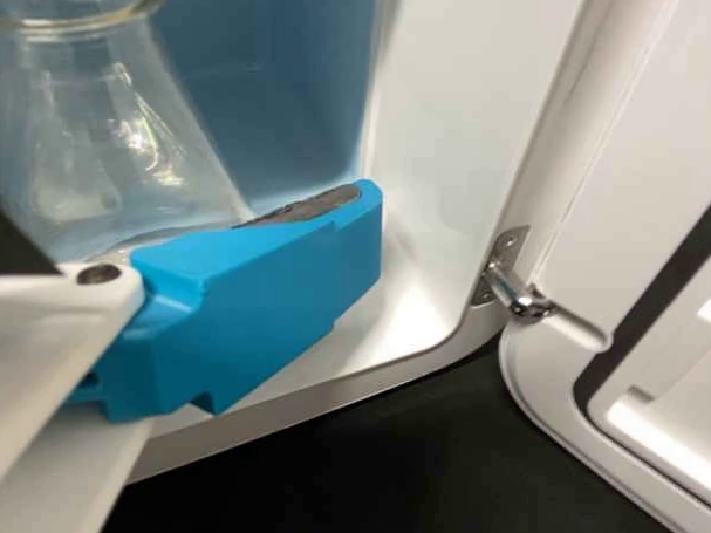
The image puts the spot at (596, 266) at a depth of 14 cm.
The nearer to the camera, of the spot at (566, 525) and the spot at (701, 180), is the spot at (701, 180).
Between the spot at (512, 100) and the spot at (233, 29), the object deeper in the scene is the spot at (233, 29).
